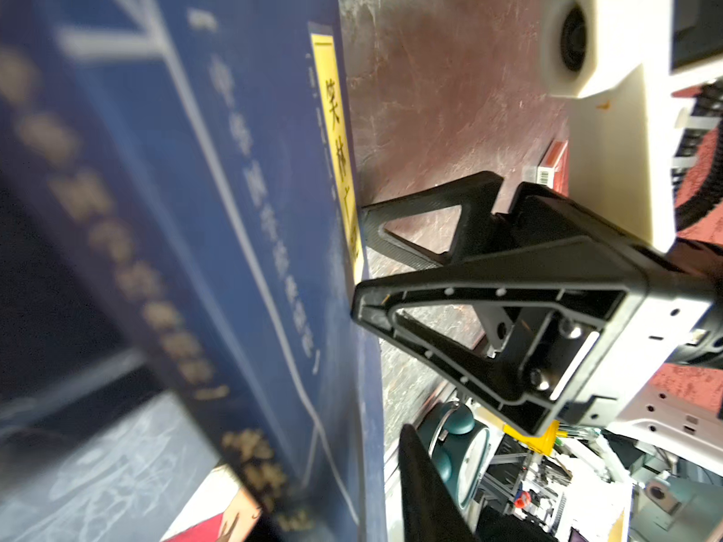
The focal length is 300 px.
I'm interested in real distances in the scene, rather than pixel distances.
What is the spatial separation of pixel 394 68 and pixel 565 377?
0.152 meters

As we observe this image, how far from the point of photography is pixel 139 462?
93mm

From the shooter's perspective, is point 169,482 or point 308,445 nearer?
point 308,445

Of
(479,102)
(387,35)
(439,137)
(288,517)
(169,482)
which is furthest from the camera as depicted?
(479,102)

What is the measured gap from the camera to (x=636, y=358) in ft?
0.326

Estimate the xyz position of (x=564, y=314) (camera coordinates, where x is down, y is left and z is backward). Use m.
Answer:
(0.013, -0.064, -0.096)

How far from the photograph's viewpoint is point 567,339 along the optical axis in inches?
3.86

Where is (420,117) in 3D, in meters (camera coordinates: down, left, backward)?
(-0.088, -0.036, -0.187)

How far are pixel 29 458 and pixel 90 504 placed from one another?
24mm

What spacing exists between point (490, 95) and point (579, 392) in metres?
0.229

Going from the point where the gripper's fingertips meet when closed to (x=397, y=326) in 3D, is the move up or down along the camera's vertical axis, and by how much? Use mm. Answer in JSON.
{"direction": "up", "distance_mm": 32}

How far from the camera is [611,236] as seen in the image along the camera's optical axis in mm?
104

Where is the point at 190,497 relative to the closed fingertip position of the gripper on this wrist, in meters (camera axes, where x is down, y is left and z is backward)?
(0.026, 0.061, -0.016)

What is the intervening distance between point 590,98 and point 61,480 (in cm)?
19.8

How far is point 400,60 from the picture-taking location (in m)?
0.160

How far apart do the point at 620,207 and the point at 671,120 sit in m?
0.028

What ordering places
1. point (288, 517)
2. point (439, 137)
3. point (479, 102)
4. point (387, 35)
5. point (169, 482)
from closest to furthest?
point (288, 517), point (169, 482), point (387, 35), point (439, 137), point (479, 102)

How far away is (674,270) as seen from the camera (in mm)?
95

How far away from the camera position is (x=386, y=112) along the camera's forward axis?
6.38 inches

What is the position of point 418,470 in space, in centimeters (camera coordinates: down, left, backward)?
(4.5, -1.4, -7.4)

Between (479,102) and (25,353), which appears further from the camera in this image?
(479,102)

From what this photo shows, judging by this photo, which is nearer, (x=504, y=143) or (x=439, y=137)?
(x=439, y=137)

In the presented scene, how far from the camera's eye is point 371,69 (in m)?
0.146

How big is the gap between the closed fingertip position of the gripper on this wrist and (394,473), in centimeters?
27.1

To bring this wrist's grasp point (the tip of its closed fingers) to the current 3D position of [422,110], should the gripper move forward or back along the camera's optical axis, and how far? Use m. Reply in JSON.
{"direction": "forward", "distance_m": 0.092}

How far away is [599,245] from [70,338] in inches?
5.80

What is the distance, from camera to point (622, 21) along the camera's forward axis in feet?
0.283
